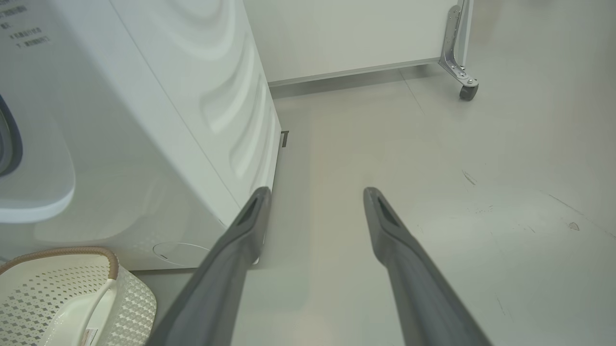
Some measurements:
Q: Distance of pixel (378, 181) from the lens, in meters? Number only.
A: 0.591
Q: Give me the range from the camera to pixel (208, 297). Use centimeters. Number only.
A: 6.2
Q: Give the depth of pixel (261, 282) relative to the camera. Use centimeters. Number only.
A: 47.1
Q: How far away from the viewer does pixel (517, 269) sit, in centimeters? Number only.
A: 39.7
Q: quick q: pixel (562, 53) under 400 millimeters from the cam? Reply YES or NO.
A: NO.
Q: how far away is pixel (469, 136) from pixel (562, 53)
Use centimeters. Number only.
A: 73.7
